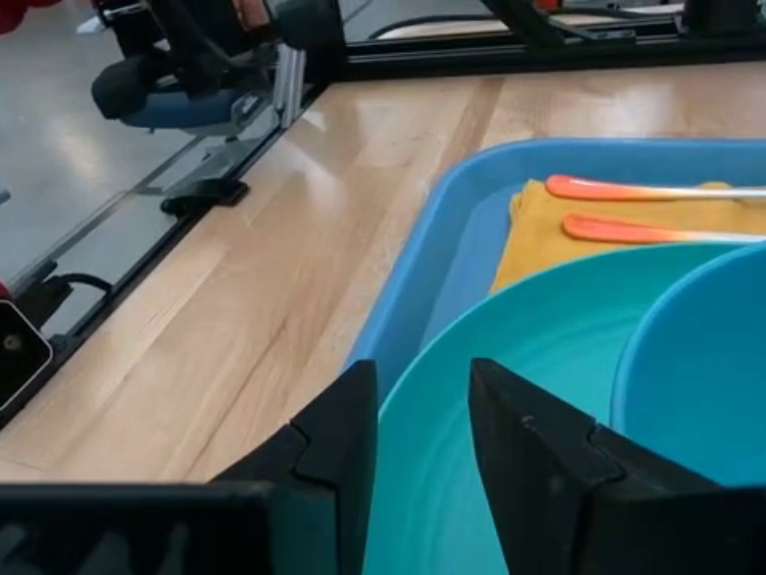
(1) Tell me whether the fork located at (576, 189) is left or right of the tray located at (444, 269) in the image.
1: right 2: left
Solution: 1
(2) if the gripper shifts left, is it moving away from the yellow-orange napkin located at (540, 248)?
1: Yes 2: No
Solution: 1
